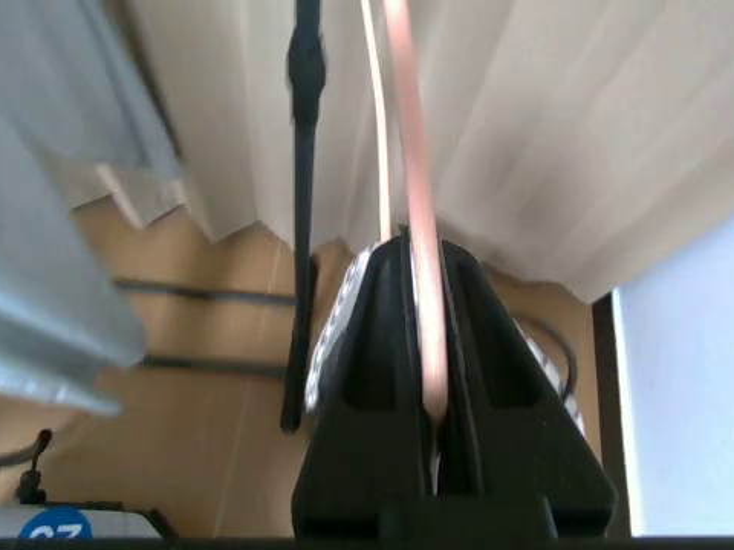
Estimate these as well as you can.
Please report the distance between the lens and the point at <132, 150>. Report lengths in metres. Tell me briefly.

The distance from the camera to the point at <132, 150> is 0.748 m.

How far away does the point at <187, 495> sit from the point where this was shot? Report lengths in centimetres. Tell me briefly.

The point at <187, 495> has a depth from the camera of 92.6 cm.

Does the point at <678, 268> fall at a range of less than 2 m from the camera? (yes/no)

Yes

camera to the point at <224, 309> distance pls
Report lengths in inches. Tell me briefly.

From the lens, the point at <224, 309> is about 40.9 in away.

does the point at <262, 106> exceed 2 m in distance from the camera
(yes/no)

No

